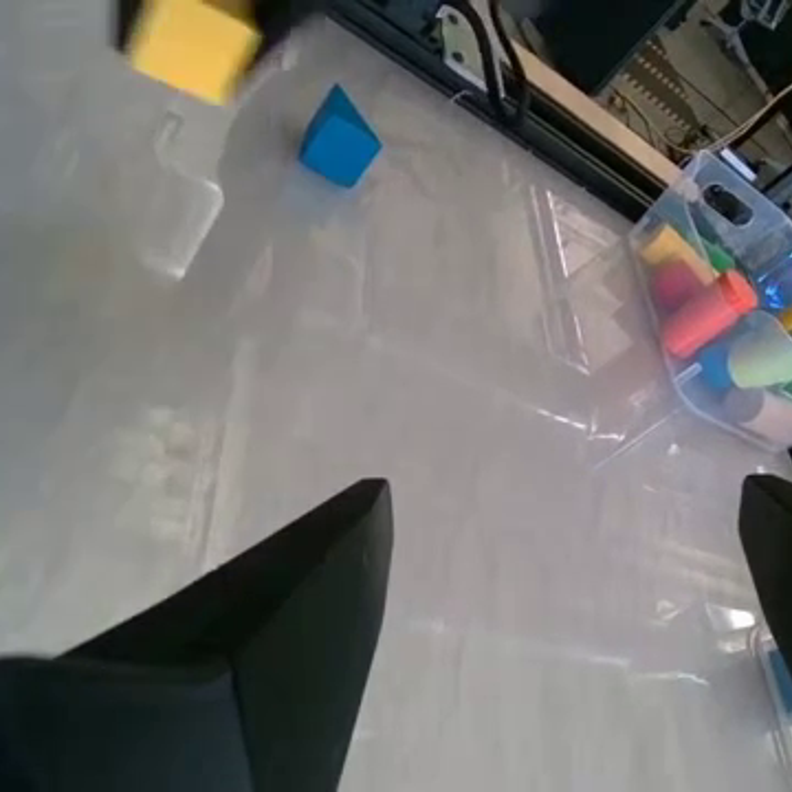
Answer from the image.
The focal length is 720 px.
In order to be centred horizontally, the yellow block at pixel (x=196, y=36) would have to be shifted to the right.
From the camera's view, relative to the blue block at pixel (x=342, y=144), the yellow block at pixel (x=196, y=36) is on the left.
the depth move for the blue block at pixel (x=342, y=144) to reach the yellow block at pixel (x=196, y=36), relative to the camera, is closer
